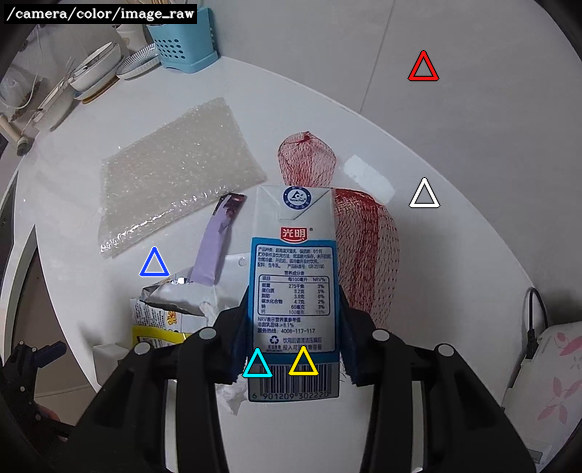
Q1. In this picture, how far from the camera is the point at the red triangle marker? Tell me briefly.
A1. Its depth is about 153 mm.

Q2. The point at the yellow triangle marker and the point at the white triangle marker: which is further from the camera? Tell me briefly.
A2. The point at the white triangle marker is deeper.

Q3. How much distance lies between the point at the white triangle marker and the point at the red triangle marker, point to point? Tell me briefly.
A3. Around 156 mm, point to point.

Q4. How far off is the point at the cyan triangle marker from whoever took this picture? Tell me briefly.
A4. The camera is 83 mm from the point at the cyan triangle marker.

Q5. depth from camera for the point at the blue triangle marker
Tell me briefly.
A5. Depth: 212 mm.

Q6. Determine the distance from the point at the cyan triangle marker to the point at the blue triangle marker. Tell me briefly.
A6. Estimated: 194 mm.

